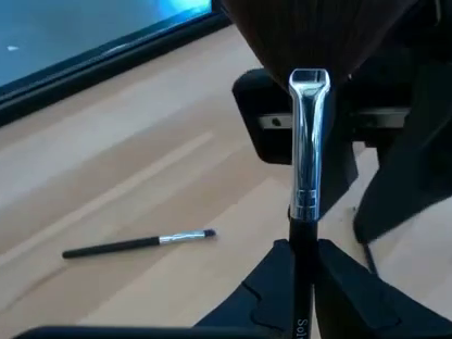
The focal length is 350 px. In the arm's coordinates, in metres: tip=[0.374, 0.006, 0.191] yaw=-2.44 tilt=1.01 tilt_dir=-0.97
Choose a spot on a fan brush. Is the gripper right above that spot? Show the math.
Fan brush: at (304, 137)
Where the gripper would land: (291, 255)
Offset right in the image ≈ -0.004 m
Offset up in the image ≈ 0.015 m
Image right, in the arm's axes = (cos(yaw), sin(yaw)) = (cos(-2.44), sin(-2.44)) = (-0.764, -0.645)
Image up, in the arm's axes = (-sin(yaw), cos(yaw)) = (0.645, -0.764)
Move = offset right × image right + offset up × image up = -0.004 × (-0.764, -0.645) + 0.015 × (0.645, -0.764) = (0.013, -0.009) m
New position = tip + move = (0.374, 0.006) + (0.013, -0.009) = (0.387, -0.003) m
Distance to move = √(0.013² + (-0.009)²) = 0.016 m
Lined up (within 0.02 m)? 0.016 < 0.02, so yes
